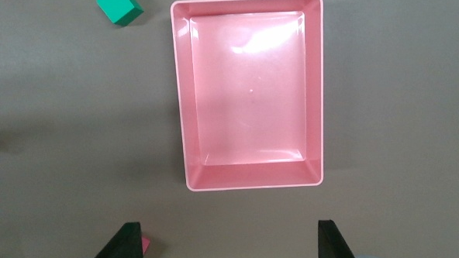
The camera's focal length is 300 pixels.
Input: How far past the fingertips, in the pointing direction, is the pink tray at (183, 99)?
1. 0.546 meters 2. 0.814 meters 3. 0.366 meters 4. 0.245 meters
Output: 3. 0.366 meters
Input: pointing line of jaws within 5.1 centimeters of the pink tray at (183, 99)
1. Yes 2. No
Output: 2. No
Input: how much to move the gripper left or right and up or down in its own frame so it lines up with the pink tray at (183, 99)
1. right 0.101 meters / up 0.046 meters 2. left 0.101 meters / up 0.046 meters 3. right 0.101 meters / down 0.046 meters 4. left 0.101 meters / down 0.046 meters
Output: 2. left 0.101 meters / up 0.046 meters
